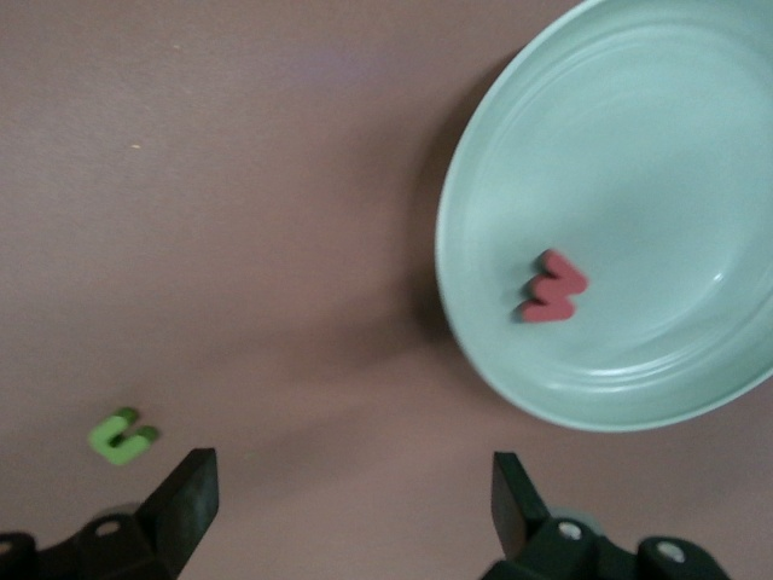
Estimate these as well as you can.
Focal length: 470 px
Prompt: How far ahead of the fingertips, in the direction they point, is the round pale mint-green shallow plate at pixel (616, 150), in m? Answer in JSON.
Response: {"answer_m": 0.06}

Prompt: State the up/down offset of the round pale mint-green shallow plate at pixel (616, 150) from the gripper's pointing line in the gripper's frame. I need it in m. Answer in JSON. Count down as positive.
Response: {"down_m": -0.12}

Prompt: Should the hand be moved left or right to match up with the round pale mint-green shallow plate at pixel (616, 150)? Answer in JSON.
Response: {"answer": "right"}

